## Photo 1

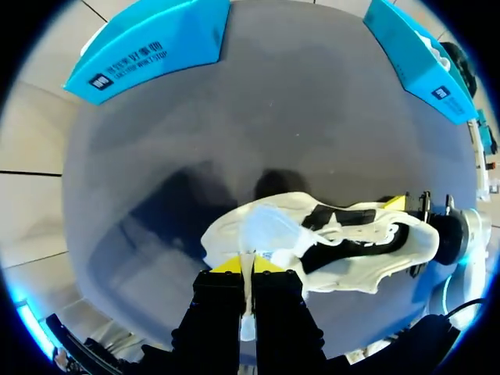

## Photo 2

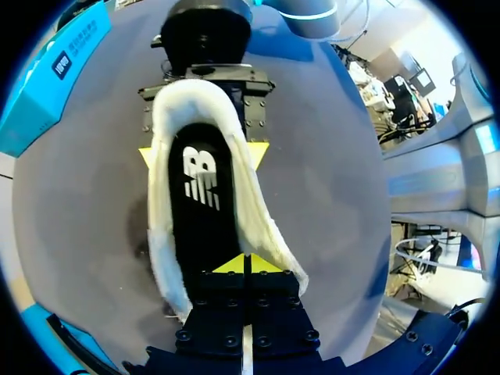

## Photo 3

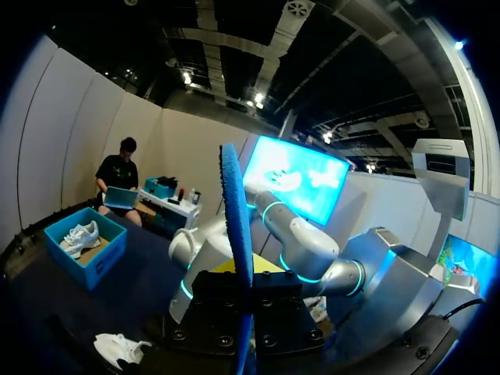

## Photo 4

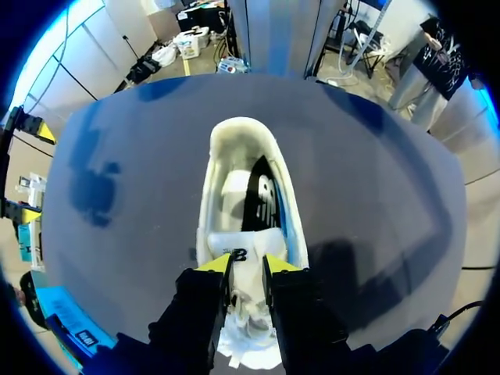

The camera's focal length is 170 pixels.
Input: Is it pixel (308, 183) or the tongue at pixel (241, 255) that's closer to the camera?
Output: tongue at pixel (241, 255)
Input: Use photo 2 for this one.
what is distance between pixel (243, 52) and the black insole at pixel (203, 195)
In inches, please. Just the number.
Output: 5
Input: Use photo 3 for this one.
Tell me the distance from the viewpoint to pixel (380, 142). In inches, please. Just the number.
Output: 171
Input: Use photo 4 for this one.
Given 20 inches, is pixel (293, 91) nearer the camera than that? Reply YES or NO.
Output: YES.
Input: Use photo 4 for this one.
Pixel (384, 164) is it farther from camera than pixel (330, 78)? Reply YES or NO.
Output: NO.
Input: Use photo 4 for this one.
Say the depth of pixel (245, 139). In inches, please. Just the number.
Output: 5
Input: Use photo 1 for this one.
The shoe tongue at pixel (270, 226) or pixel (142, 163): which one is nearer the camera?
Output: shoe tongue at pixel (270, 226)
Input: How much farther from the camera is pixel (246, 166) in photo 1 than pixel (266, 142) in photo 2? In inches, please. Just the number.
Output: 3
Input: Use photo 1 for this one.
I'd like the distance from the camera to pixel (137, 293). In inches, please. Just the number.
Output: 10
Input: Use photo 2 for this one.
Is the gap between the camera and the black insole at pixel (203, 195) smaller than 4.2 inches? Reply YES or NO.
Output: NO.
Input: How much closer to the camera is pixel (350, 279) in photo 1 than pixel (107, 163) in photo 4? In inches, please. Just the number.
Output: 4
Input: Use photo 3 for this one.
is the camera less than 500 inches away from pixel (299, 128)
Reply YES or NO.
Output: YES.
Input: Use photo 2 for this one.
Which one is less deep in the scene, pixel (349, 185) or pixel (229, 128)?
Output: pixel (229, 128)
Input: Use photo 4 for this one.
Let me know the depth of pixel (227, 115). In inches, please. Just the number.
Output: 10
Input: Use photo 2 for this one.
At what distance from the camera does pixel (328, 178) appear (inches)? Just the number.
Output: 9
